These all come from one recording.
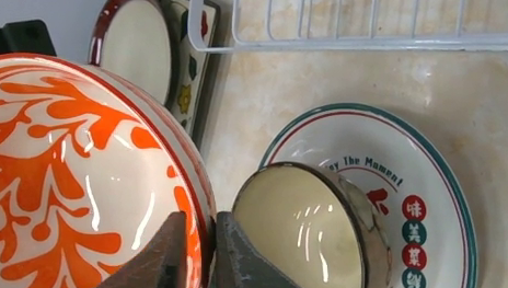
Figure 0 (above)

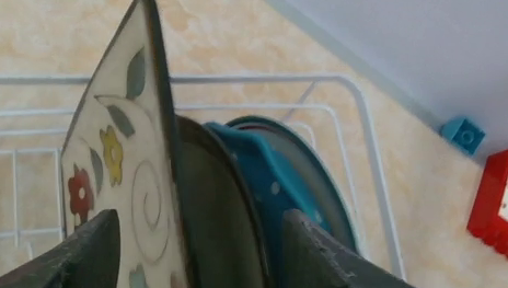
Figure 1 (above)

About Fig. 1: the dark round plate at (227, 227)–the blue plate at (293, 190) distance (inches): 1.5
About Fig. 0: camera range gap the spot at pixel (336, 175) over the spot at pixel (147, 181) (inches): 5.4
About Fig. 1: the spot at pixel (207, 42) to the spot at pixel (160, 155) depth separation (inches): 11.9
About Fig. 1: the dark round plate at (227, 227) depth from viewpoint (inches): 8.5
